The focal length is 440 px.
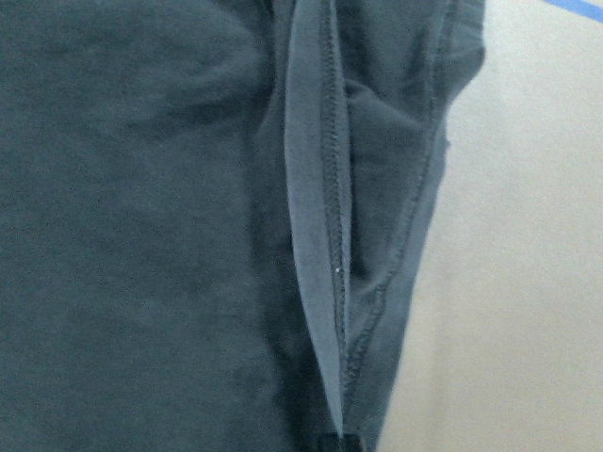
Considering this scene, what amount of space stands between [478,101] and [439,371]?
0.135m

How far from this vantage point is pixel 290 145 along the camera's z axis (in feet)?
0.600

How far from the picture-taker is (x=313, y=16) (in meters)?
0.194

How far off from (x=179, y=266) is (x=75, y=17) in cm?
11.5

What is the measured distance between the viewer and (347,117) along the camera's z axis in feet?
0.617

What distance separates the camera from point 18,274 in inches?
6.37

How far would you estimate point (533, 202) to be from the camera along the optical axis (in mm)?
217

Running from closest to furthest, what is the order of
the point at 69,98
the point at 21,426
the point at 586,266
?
the point at 21,426 → the point at 69,98 → the point at 586,266

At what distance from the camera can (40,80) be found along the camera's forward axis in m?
0.177

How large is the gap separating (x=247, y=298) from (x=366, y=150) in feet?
0.259

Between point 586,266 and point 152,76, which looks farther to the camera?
point 586,266

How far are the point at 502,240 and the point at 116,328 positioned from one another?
0.175 m

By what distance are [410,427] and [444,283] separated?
64 mm

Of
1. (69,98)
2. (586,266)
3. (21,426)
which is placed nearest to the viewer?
(21,426)

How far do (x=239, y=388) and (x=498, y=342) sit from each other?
0.388 ft

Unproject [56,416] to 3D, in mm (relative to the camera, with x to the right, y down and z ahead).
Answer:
(-88, 68, 154)

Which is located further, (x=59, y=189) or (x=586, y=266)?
(x=586, y=266)

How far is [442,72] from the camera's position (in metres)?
0.195

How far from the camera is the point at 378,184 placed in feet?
0.594

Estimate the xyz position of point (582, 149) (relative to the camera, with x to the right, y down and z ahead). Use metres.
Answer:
(0.148, -0.040, 0.230)

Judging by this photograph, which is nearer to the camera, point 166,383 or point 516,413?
point 166,383

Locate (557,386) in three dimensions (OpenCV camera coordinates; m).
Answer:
(0.117, 0.075, 0.199)

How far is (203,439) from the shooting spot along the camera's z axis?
16.1 centimetres
